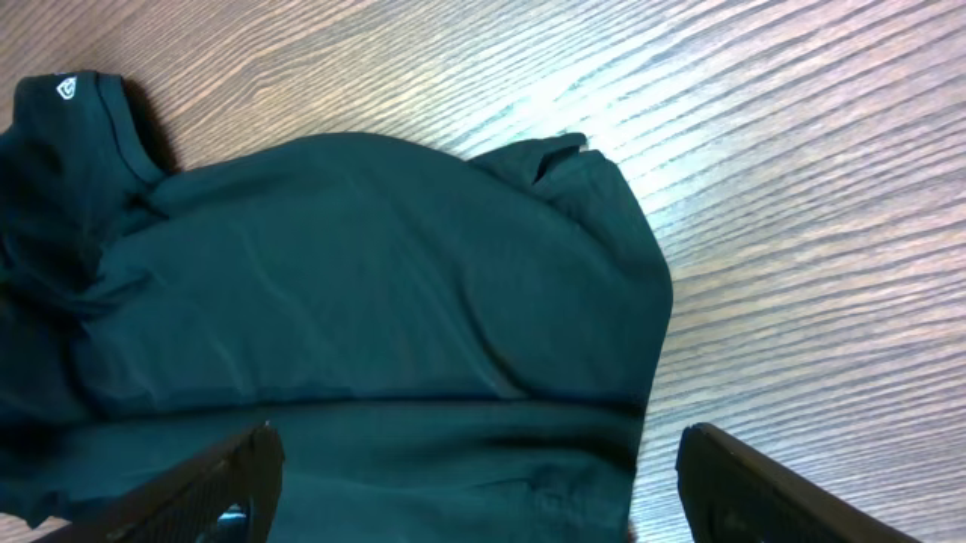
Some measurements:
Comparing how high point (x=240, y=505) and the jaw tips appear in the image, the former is lower.
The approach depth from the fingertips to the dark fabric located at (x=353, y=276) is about 210 millimetres.
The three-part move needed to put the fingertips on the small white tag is 284 millimetres left, 48 millimetres up and 283 millimetres forward.
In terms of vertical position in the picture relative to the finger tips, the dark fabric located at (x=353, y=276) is further up.
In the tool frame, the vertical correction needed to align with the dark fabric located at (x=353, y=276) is 63 millimetres down.
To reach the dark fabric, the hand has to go left.
